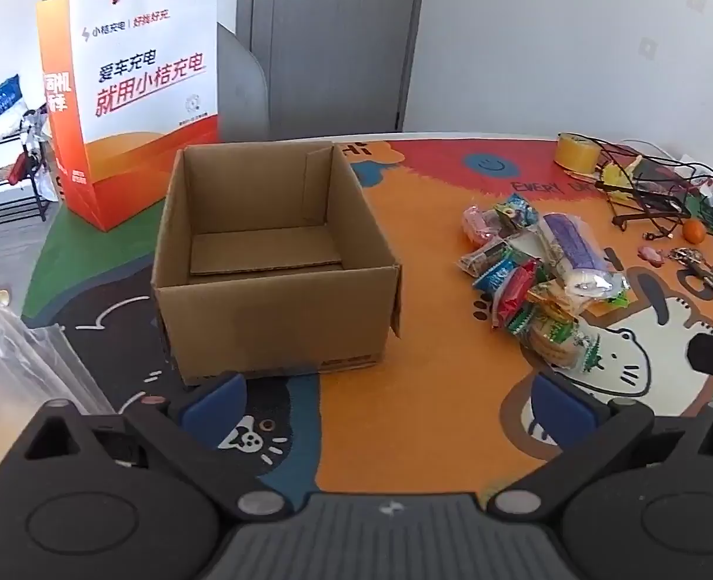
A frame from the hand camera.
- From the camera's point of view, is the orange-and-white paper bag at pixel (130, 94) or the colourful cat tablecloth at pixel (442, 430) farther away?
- The orange-and-white paper bag
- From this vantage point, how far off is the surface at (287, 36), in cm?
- Approximately 171.4 cm
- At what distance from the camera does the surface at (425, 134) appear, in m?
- Approximately 0.718 m
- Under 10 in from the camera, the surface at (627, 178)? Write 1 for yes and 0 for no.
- 0
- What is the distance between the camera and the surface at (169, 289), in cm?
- Approximately 23.3 cm
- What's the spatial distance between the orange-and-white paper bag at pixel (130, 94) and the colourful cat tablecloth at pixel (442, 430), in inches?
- Approximately 17.2 in
